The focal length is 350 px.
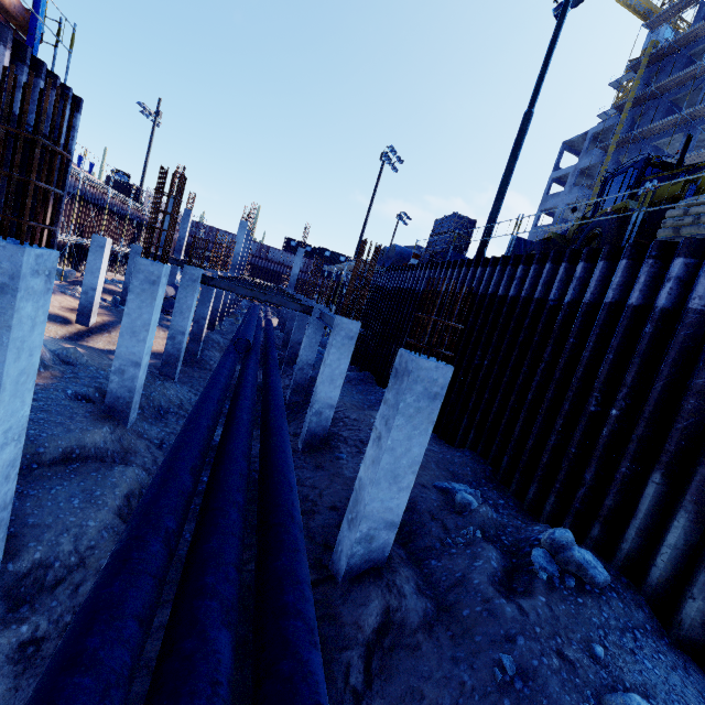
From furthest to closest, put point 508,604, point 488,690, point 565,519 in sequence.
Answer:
point 565,519 > point 508,604 > point 488,690

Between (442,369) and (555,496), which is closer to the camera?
(442,369)

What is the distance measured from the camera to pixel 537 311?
902cm

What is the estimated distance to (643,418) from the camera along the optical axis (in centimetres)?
601

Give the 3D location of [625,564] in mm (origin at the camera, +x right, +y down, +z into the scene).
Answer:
(4453, 3464, 5758)

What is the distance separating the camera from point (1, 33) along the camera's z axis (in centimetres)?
602

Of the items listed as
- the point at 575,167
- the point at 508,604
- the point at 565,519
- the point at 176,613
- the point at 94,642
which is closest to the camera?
the point at 94,642

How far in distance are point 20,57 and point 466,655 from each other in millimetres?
12005

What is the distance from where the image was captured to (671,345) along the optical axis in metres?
5.91

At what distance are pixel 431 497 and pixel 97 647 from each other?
19.0 feet

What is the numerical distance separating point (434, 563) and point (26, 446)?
768 cm

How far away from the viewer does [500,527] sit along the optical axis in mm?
6766

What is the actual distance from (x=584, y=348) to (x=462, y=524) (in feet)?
14.9

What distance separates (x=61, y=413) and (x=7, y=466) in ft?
15.2

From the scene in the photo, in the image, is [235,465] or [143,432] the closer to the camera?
[235,465]

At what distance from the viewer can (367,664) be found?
425 centimetres

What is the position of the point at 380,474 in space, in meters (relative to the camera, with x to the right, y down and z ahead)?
(0.40, 1.71, 4.96)

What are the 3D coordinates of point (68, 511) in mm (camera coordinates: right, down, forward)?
(-4709, 2642, 5852)

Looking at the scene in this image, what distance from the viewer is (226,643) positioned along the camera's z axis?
3.25 metres

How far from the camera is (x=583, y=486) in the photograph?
669 cm

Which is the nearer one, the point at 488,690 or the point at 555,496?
the point at 488,690

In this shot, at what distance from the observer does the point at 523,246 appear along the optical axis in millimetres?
17250

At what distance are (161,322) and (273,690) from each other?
20693 mm
